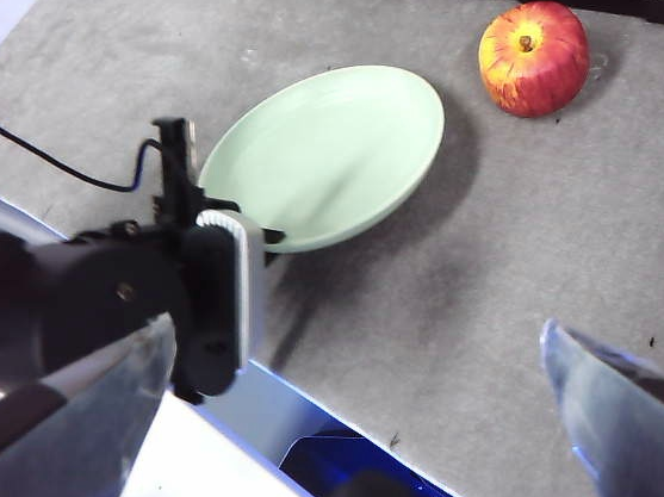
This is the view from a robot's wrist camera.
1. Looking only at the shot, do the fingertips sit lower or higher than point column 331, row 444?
higher
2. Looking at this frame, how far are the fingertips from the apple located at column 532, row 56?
about 27.3 centimetres
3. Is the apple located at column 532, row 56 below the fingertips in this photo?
no
